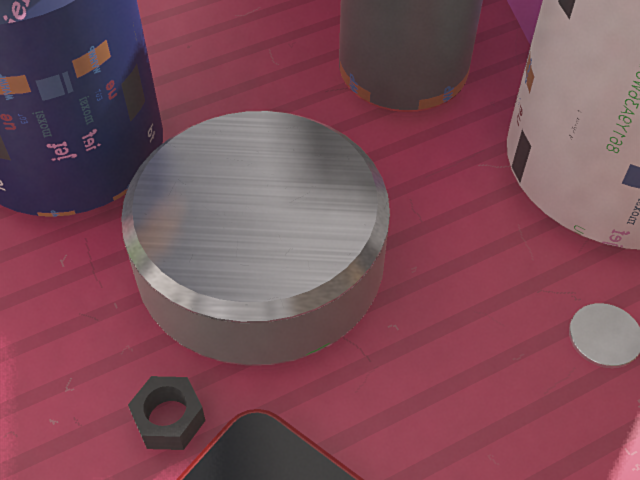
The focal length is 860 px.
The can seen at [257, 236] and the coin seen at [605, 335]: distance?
11.8 cm.
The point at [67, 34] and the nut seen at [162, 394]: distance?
11.0 cm.
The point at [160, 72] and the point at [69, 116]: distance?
9.3 cm.
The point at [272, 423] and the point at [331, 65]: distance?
16.5 cm.
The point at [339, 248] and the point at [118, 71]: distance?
9.0 cm.
